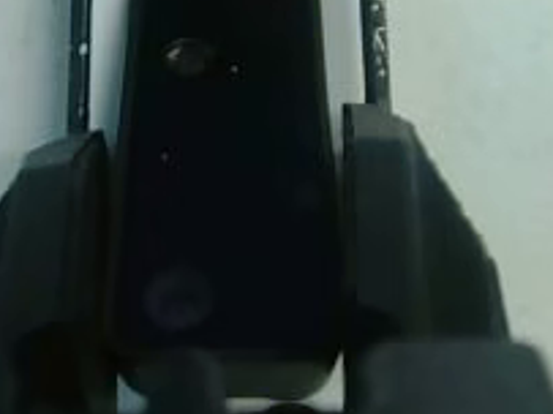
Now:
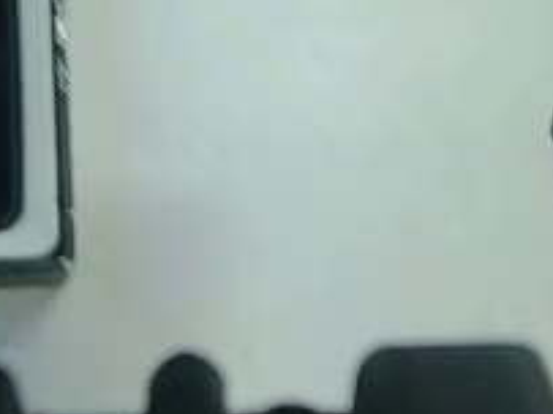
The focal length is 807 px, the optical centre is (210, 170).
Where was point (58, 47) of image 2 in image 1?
[374, 14]
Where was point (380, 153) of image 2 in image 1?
out of view
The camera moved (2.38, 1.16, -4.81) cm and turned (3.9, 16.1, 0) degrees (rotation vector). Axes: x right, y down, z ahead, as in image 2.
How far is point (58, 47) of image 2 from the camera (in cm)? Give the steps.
In image 1: (374, 14)
Lens distortion: small
Corrected for the turn = (374, 14) rotated by (-3.9, -16.1, 0) degrees = (144, 73)
Shift in x = 144 − 58 = 86 px
Pixels from centre = 144 − 210 = -66 px
Depth = (focal length × move right − pixels from centre × move ahead) ÷ shift = (807 × 2.38 − (-66) × (-4.81)) ÷ 86 = (1920.66 − 317.46) ÷ 86 = 1603.2 ÷ 86 = 18.6 cm
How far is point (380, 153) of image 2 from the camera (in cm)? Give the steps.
In image 1: out of view, so can't triangulate
Estimated depth ≈ 22.4 cm
